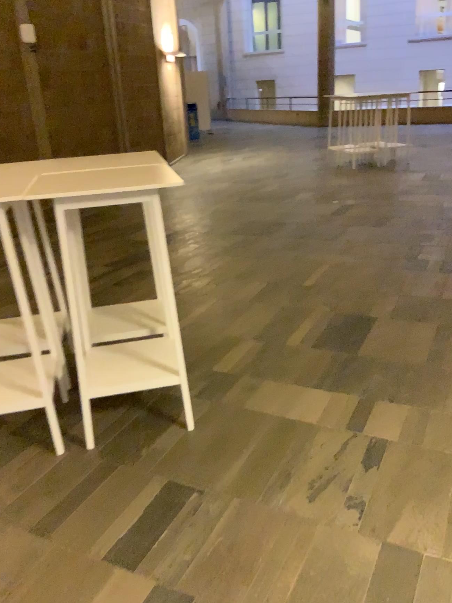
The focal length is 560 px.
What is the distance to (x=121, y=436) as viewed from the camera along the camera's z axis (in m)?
2.63

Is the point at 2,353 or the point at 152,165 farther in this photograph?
the point at 2,353

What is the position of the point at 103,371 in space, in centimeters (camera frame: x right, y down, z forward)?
(-58, 33, 264)

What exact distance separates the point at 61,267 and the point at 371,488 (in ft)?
5.52

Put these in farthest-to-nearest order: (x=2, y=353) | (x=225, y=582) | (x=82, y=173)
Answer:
(x=2, y=353) > (x=82, y=173) > (x=225, y=582)

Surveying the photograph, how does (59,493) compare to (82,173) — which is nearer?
(59,493)

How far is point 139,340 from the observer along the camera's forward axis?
2.96m

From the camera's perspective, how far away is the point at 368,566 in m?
1.83

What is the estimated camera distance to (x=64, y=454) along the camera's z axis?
2535mm

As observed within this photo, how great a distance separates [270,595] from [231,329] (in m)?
2.08

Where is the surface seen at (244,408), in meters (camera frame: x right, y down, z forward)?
(0.09, 0.54, 2.80)

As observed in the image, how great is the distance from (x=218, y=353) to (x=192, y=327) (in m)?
0.44

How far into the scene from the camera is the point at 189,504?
2.17m

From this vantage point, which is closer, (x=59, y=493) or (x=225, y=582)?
(x=225, y=582)

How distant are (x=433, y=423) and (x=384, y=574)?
924 millimetres

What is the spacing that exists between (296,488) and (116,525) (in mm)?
709

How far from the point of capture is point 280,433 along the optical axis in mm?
2570

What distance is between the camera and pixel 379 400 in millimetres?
2779

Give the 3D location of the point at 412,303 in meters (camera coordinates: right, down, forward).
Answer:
(1.32, 0.02, 3.92)

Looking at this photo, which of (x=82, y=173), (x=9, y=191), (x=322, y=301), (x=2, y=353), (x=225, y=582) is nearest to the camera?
(x=225, y=582)

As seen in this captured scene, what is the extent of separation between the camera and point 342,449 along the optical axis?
2426mm

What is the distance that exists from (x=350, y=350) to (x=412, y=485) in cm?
121

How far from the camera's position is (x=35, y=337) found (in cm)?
250
